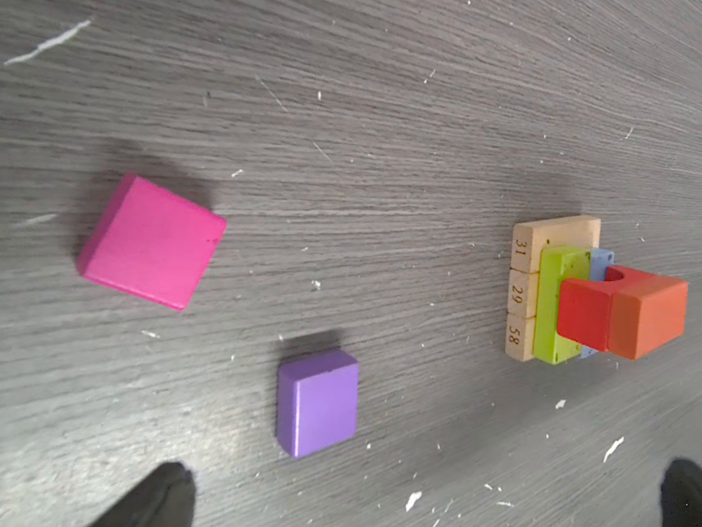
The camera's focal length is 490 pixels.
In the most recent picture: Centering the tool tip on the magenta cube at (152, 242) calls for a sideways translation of 8cm left.
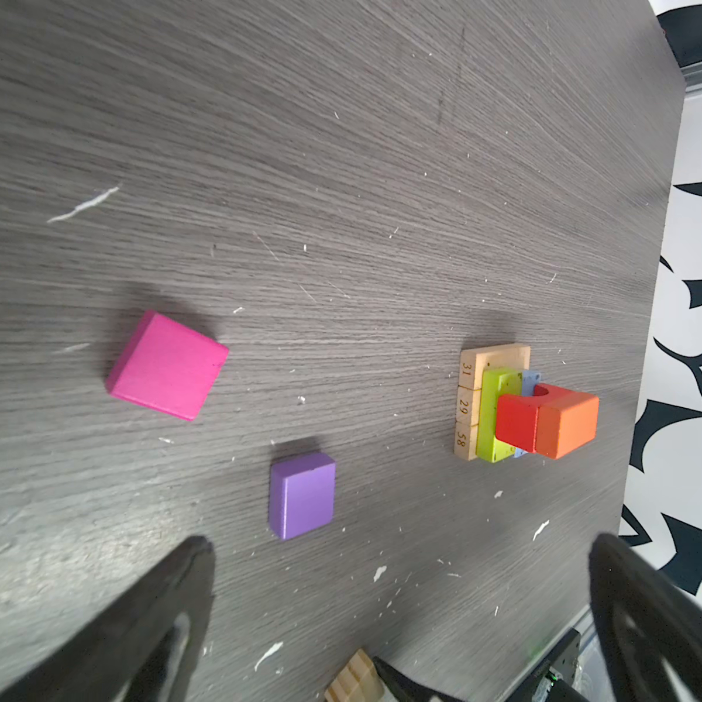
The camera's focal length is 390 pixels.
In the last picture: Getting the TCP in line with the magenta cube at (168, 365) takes 8cm left and 2cm up.
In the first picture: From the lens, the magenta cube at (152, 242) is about 14cm away.
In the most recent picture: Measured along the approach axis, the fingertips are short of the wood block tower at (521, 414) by 15cm.
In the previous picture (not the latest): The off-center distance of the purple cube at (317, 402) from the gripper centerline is 4cm left.
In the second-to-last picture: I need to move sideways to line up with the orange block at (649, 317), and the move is 11cm right.
